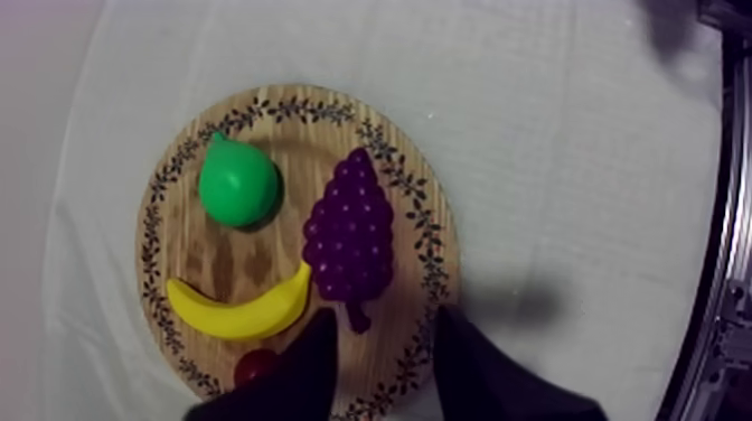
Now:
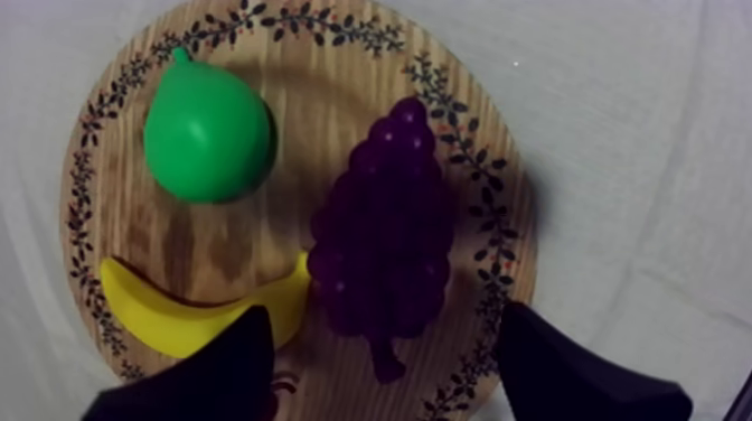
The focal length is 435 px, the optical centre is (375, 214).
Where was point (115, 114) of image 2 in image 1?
[176, 179]
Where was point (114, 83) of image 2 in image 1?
[174, 158]
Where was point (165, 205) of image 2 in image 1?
[212, 238]
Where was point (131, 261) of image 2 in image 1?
[188, 280]
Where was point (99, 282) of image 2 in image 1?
[164, 298]
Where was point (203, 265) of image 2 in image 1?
[240, 277]
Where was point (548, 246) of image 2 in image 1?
[468, 235]
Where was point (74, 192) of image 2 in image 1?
[146, 234]
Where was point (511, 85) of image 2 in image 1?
[427, 130]
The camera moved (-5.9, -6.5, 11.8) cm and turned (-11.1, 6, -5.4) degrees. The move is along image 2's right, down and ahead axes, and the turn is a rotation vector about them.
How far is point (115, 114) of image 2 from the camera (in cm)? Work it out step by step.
In image 1: (176, 179)
Lens distortion: too large to triangulate
Depth ≈ 25.6 cm
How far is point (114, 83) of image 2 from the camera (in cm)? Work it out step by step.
In image 1: (174, 158)
Lens distortion: too large to triangulate
Depth ≈ 25.2 cm
